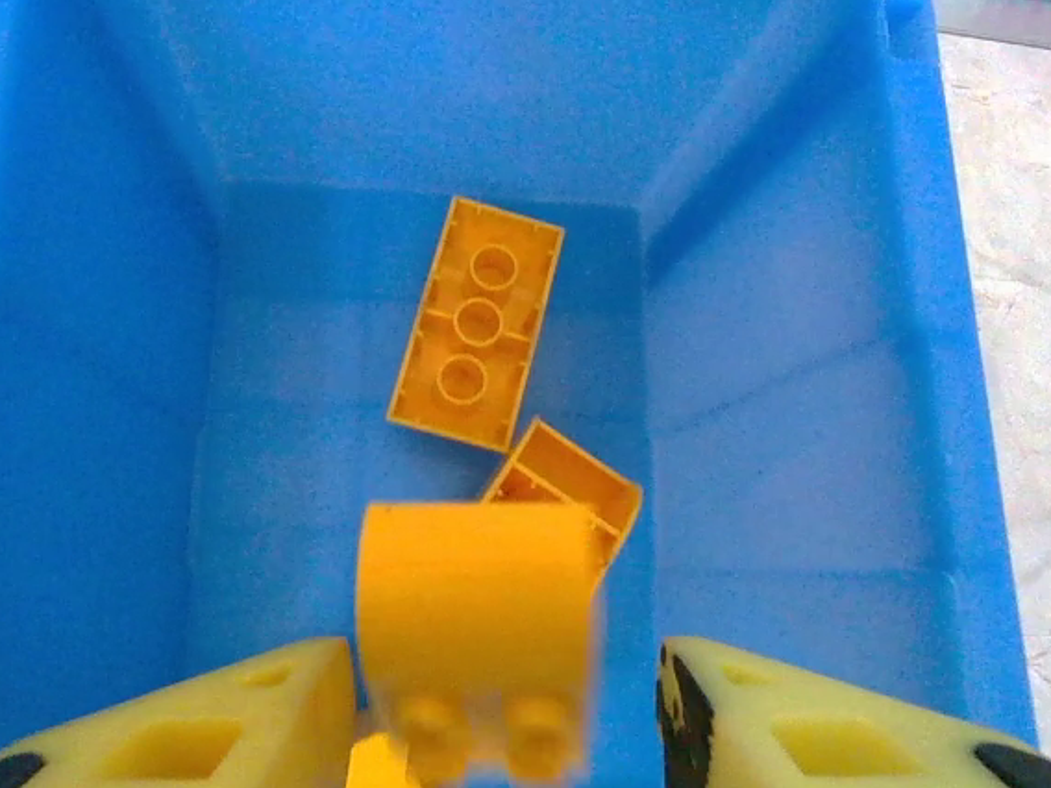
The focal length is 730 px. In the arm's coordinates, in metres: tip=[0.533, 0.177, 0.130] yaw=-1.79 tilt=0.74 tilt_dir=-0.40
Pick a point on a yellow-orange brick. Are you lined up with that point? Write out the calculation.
Yellow-orange brick: pixel (474, 624)
Where the gripper would land if lowered straight down: (504, 676)
Gap right in the picture ≈ -0.004 m
Gap up in the picture ≈ 0.006 m
Picture right, in the arm's axes = (cos(yaw), sin(yaw)) = (cos(-1.79), sin(-1.79)) = (-0.217, -0.976)
Picture up, in the arm's axes = (-sin(yaw), cos(yaw)) = (0.976, -0.217)
Move = gap right × picture right + gap up × picture up = -0.004 × (-0.217, -0.976) + 0.006 × (0.976, -0.217) = (0.007, 0.003) m
New position = tip + move = (0.533, 0.177) + (0.007, 0.003) = (0.540, 0.180) m
Length of the move = √(0.007² + 0.003²) = 0.008 m
Lined up (within 0.02 m)? 0.008 < 0.02, so yes
